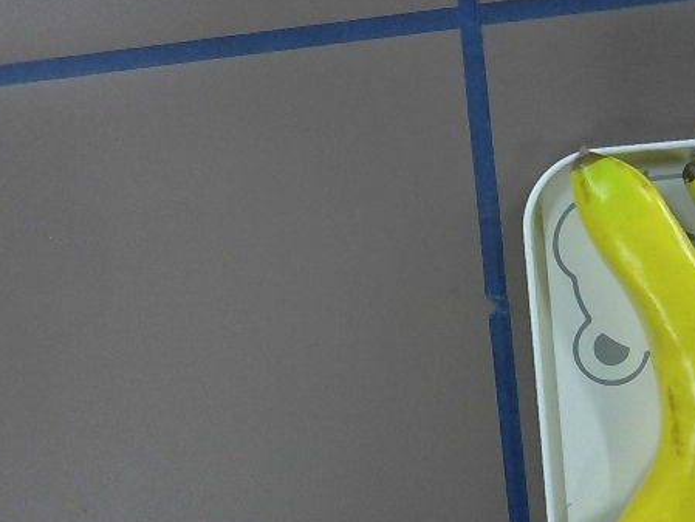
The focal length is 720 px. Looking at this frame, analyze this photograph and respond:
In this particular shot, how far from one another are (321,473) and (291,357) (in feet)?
0.193

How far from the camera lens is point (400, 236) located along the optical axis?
34.3 cm

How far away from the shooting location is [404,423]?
34.8 cm

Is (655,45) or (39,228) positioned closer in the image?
(655,45)

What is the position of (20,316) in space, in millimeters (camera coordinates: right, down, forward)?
(-162, 28, 362)

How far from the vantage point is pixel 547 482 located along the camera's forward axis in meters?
0.338

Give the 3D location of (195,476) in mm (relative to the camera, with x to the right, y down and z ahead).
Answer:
(-75, 107, 359)

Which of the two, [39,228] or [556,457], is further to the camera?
[39,228]

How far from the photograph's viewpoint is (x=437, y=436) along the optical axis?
34.7 centimetres

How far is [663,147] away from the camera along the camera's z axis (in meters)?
0.321

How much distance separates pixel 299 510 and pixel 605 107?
0.796 ft

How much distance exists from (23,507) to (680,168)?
36.1cm

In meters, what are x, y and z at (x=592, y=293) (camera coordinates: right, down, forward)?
(0.115, 0.015, 0.335)

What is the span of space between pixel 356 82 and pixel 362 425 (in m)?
0.164

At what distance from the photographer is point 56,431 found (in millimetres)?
364

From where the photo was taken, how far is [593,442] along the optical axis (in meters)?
0.338

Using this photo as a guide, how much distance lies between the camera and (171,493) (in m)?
0.360

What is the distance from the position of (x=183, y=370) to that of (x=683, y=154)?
25.8 centimetres

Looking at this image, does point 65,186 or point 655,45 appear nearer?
point 655,45

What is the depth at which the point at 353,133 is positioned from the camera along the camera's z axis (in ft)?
1.122

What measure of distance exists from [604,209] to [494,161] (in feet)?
0.192
